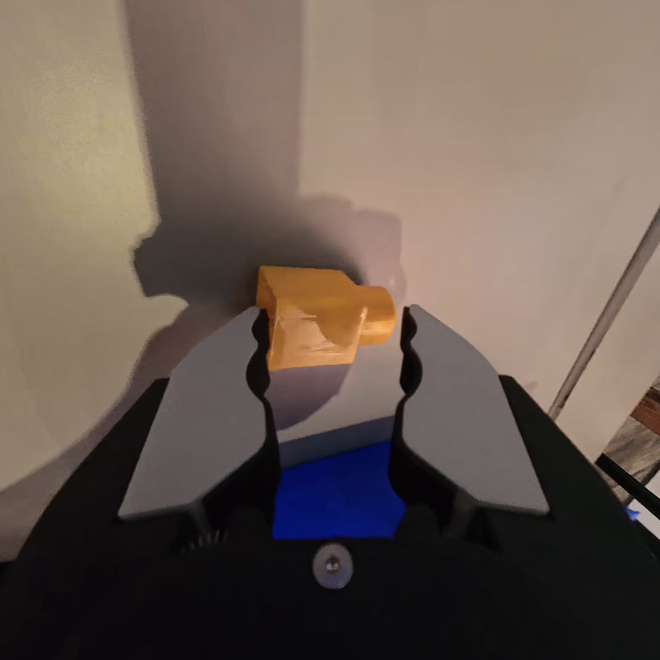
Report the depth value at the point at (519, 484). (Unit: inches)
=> 2.6 in from the camera.
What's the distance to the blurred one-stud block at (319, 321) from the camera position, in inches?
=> Somewhere near 4.9 in.
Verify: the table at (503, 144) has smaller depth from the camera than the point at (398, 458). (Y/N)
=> N
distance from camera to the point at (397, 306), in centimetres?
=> It's 18.1 cm away.
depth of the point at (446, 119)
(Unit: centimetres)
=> It's roughly 13.6 cm from the lens.
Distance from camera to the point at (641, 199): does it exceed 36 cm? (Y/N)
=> N
